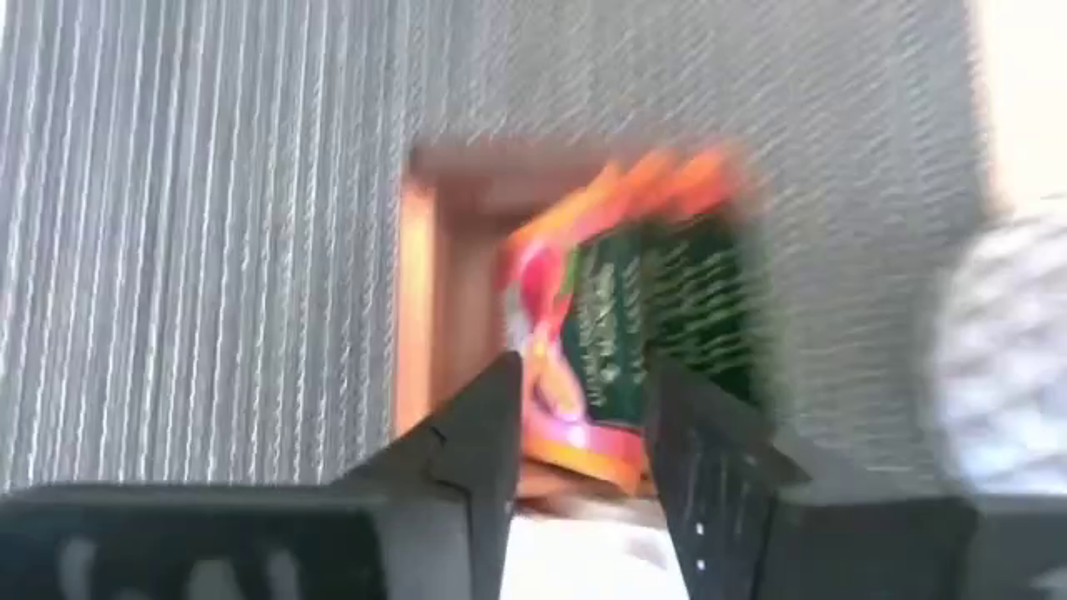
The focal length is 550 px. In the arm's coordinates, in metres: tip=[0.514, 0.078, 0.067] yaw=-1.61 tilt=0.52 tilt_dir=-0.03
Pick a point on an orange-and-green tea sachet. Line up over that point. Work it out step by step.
Orange-and-green tea sachet: pixel (626, 334)
Going straight down, the gripper lands at: (578, 393)
Offset right in the picture ~ 0.010 m
Offset up in the picture ~ 0.013 m
Picture right, in the arm's axes = (cos(yaw), sin(yaw)) = (cos(-1.61), sin(-1.61)) = (-0.039, -0.999)
Picture up, in the arm's axes = (-sin(yaw), cos(yaw)) = (0.999, -0.039)
Move = offset right * picture right + offset up * picture up = 0.010 * (-0.039, -0.999) + 0.013 * (0.999, -0.039) = (0.013, -0.010) m
New position = tip + move = (0.514, 0.078) + (0.013, -0.010) = (0.527, 0.068) m
Length of the move = sqrt(0.013**2 + (-0.010)**2) = 0.016 m
Lined up to begin with (within 0.02 m)? 0.016 < 0.02, so yes
